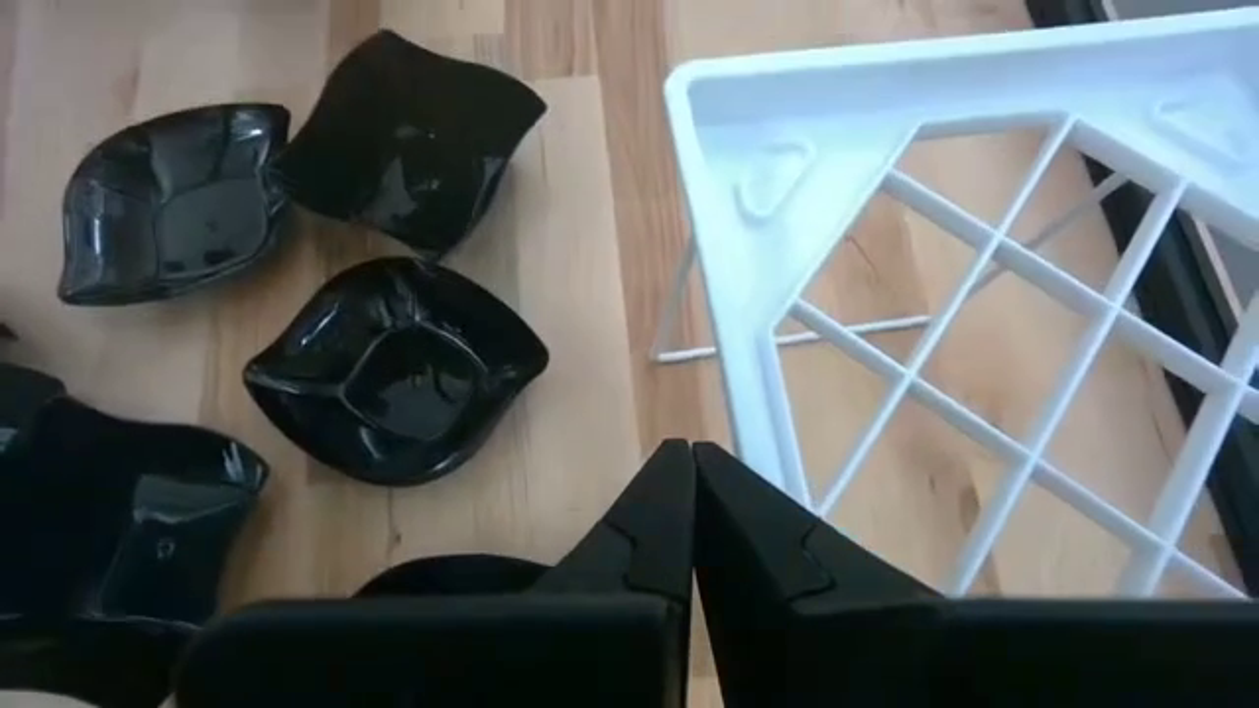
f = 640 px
(1) Planning a pinch grasp: is the larger wavy-rimmed dish at (396, 370) narrower than the 0.036 meters finger gap?
a) Yes b) No
Solution: b)
